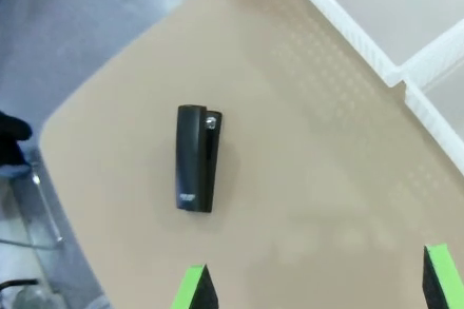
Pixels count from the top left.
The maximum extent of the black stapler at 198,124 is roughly 11.3 cm.
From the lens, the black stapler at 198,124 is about 39.4 cm away.
